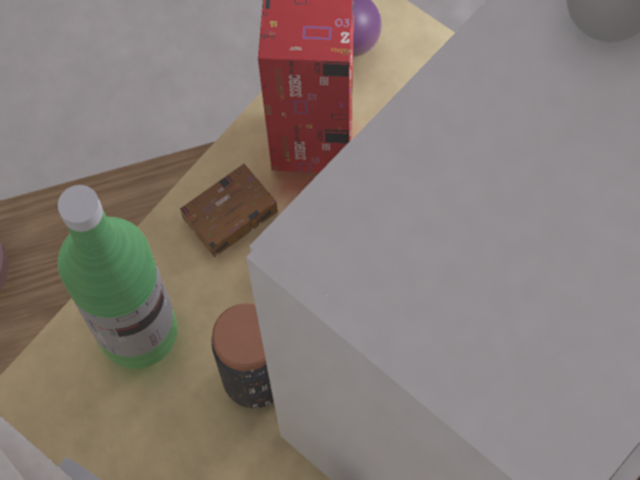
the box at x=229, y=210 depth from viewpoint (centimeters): 128
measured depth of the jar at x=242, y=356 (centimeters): 112
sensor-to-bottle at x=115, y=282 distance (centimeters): 107
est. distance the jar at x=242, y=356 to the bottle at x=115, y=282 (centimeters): 13
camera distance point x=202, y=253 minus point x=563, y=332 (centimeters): 51
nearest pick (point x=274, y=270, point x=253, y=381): point x=274, y=270
